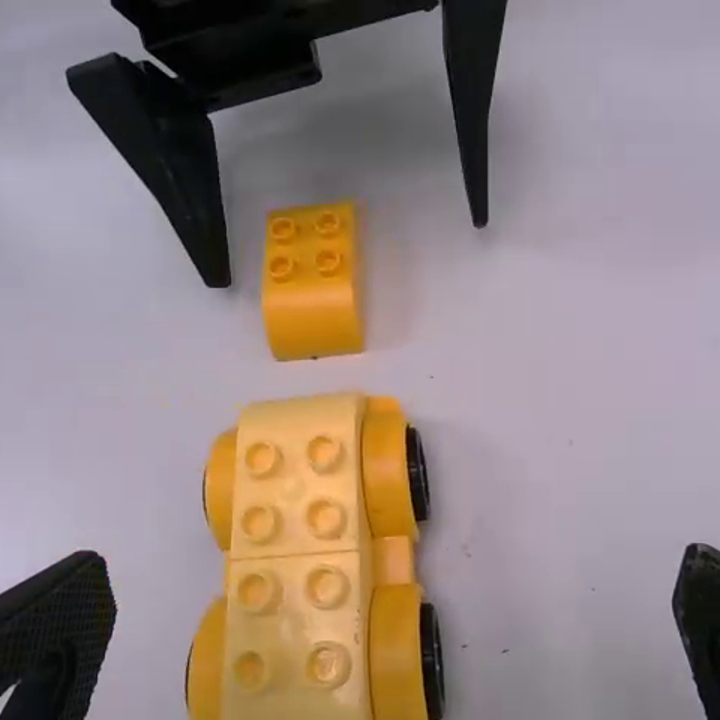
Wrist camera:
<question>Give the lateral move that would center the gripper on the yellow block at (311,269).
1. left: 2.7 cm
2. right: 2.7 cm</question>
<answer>1</answer>
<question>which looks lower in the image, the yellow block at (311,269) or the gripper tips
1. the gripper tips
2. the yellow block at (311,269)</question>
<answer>1</answer>
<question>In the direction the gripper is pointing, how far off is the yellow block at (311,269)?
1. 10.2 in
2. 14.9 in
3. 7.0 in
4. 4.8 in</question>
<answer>4</answer>
